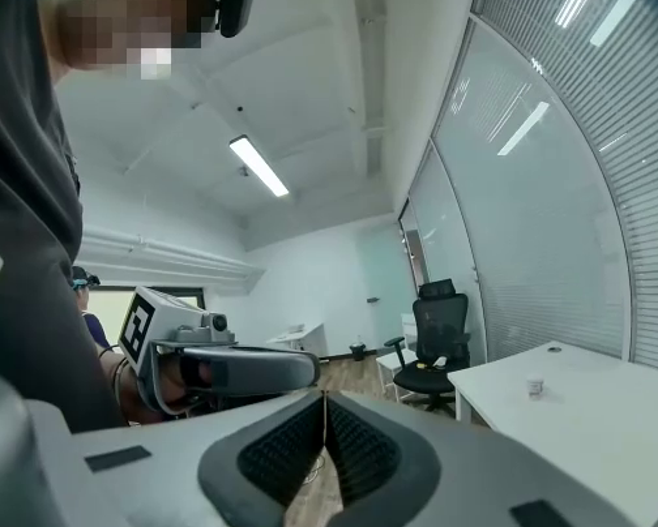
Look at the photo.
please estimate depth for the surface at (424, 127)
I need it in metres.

1.49 metres

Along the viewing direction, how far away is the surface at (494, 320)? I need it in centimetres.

108 centimetres

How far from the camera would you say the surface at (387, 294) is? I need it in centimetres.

322 centimetres

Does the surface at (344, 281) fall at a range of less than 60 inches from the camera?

No

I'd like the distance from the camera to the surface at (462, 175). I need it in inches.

48 inches

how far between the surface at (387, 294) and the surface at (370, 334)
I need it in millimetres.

745 millimetres

